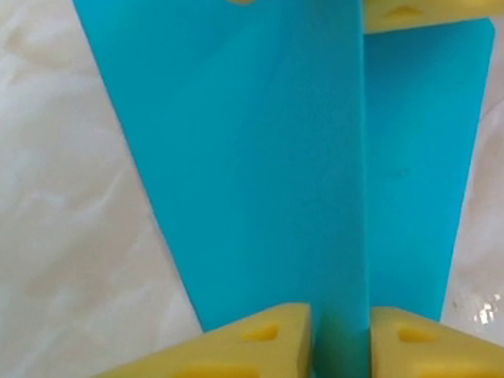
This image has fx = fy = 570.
How far ahead of the fingertips, along the approach axis, is the blue paper at pixel [269, 211] in inches? Round it. Format: JSON
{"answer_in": 1}
